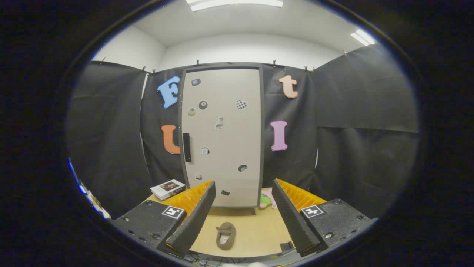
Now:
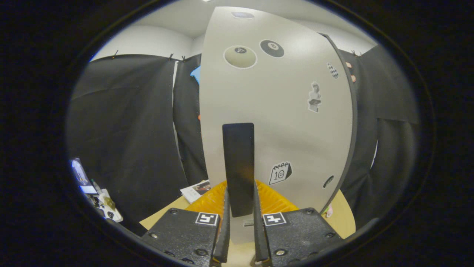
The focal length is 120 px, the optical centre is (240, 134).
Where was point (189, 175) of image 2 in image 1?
[154, 178]
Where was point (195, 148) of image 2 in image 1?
[157, 153]
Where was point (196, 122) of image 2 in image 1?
[159, 133]
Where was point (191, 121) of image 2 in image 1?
[155, 131]
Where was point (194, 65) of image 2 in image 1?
[161, 80]
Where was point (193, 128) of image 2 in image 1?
[156, 137]
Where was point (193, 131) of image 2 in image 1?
[155, 139]
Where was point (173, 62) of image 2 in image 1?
[144, 74]
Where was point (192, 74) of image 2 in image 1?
[158, 88]
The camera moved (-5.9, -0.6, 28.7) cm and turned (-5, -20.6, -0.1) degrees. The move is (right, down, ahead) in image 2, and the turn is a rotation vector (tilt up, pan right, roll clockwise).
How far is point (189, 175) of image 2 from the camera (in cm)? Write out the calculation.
In image 1: (154, 178)
Lens distortion: too large to triangulate
Estimated depth ≈ 107.0 cm
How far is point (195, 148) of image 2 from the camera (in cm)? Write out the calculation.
In image 1: (157, 153)
Lens distortion: too large to triangulate
Estimated depth ≈ 100.3 cm
